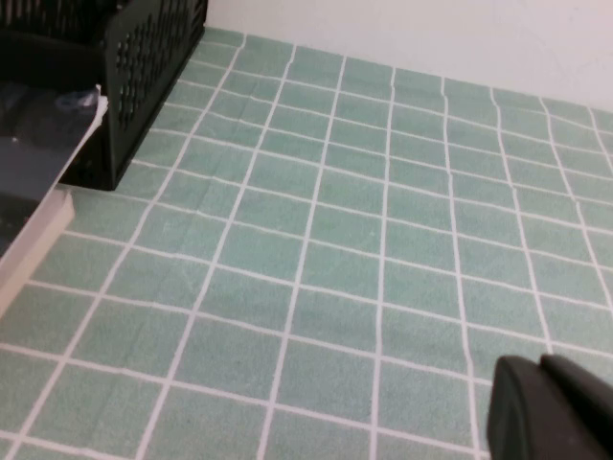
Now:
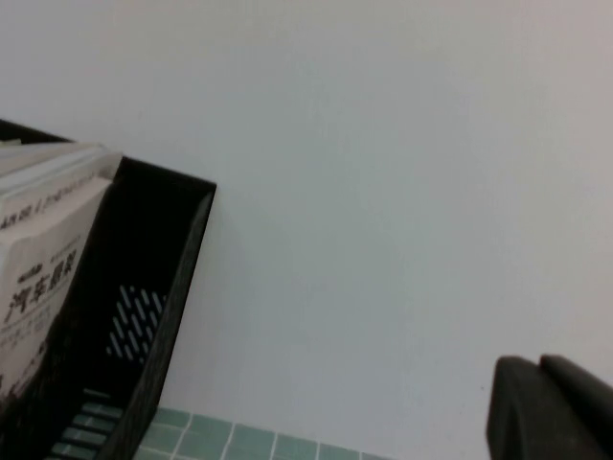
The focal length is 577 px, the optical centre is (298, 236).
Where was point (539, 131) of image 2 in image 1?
out of view
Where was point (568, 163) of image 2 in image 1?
out of view
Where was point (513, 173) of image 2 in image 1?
out of view
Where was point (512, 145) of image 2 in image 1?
out of view
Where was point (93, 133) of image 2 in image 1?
out of view
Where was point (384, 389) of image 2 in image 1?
out of view
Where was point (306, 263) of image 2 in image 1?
out of view
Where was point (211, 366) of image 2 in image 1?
out of view
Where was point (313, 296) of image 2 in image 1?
out of view
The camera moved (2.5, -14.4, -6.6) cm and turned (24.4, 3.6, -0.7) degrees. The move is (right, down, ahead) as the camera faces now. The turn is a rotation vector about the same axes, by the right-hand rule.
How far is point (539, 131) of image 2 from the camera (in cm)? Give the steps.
Match in image 1: out of view, so can't triangulate
Depth by eye ≈ 50.0 cm
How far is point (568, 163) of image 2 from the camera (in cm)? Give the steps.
Match in image 1: out of view, so can't triangulate
Depth by eye ≈ 50.5 cm
